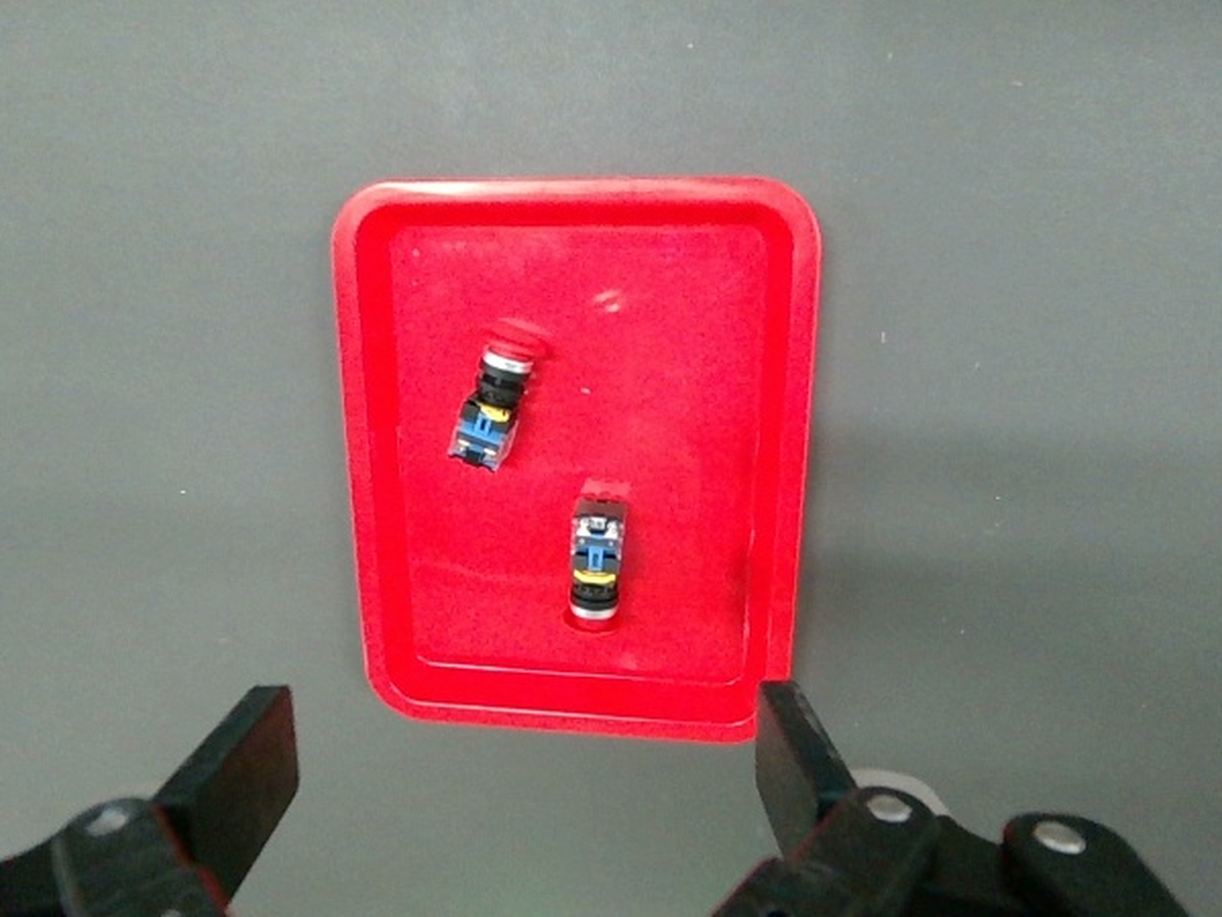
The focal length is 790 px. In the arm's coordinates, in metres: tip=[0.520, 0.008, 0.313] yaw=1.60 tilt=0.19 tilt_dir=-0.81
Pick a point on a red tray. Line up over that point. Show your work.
Red tray: pixel (669, 290)
Spot straight below the gripper: (634, 430)
Error right in the picture ≈ 0.019 m
Error up in the picture ≈ 0.081 m
Picture right, in the arm's axes = (cos(yaw), sin(yaw)) = (cos(1.60), sin(1.60)) = (-0.029, 1.000)
Picture up, in the arm's axes = (-sin(yaw), cos(yaw)) = (-1.000, -0.029)
Move = error right * picture right + error up * picture up = 0.019 * (-0.029, 1.000) + 0.081 * (-1.000, -0.029) = (-0.082, 0.017) m
New position = tip + move = (0.520, 0.008) + (-0.082, 0.017) = (0.438, 0.025) m
Length of the move = sqrt((-0.082)^2 + 0.017^2) = 0.084 m
Lined up before moving (within 0.02 m)? 0.084 >= 0.02, so no
